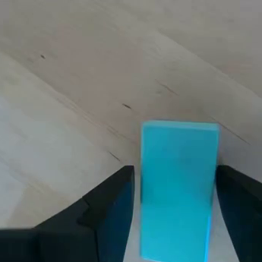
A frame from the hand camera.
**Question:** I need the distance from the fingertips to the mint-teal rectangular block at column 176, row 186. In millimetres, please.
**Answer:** 13 mm

